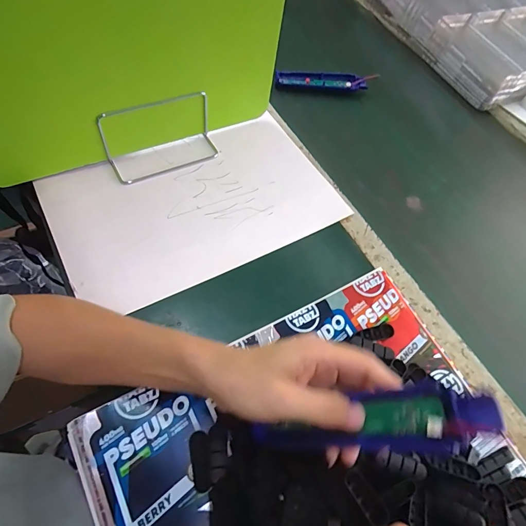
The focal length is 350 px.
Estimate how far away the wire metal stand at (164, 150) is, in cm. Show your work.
Opposite edges: (103, 150), (208, 126)
Real span ≈ 14.7 cm
Apparent span = sqrt((208 - 103)^2 + (150 - 126)^2) = 108 px
Depth = focal length * real span / apparent span = 350 * 14.7 / 108 = 47.6 cm
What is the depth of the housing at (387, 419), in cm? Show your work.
Opposite edges: (254, 424), (503, 430)
Real span ≈ 17.9 cm
Apparent span = sqrt((503 - 254)^2 + (430 - 424)^2) = 249 px
Depth = focal length * real span / apparent span = 350 * 17.9 / 249 = 25.2 cm
